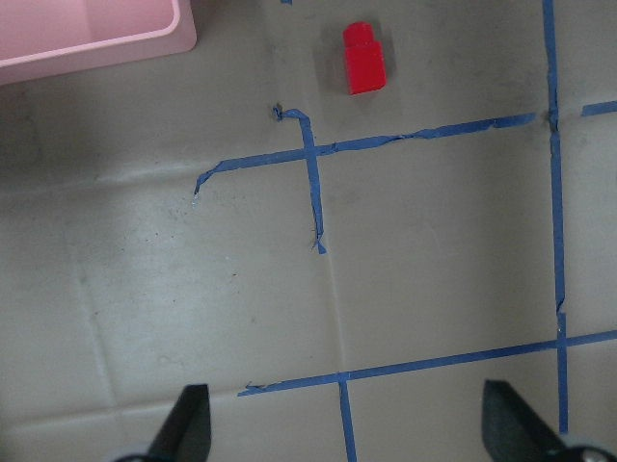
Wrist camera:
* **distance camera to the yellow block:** No yellow block in view
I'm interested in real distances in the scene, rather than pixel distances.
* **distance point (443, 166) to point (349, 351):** 22 cm
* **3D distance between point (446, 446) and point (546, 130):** 36 cm
